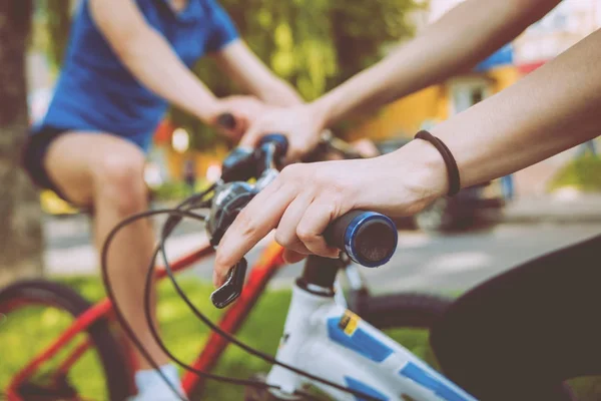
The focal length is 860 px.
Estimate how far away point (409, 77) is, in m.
0.86
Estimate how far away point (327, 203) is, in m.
0.64
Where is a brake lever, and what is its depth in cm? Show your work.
Location: (230, 286)
Opposite edges: (216, 307), (245, 260)
Span in the image = √((245 − 216)² + (307 − 260)²) = 55 px
Physical span ≈ 4.2 cm
Depth = focal length × physical span ÷ span in the image = 860 × 4.2 ÷ 55 = 65.7 cm
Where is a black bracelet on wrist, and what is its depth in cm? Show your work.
Location: (447, 160)
Opposite edges: (426, 130), (460, 188)
Span in the image = √((460 − 426)² + (188 − 130)²) = 67 px
Physical span ≈ 5.1 cm
Depth = focal length × physical span ÷ span in the image = 860 × 5.1 ÷ 67 = 65.5 cm
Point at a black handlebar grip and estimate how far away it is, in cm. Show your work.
Location: (364, 237)
Opposite edges: (328, 228), (396, 246)
Span in the image = √((396 − 328)² + (246 − 228)²) = 70 px
Physical span ≈ 5.0 cm
Depth = focal length × physical span ÷ span in the image = 860 × 5.0 ÷ 70 = 61.4 cm
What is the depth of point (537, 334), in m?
0.77
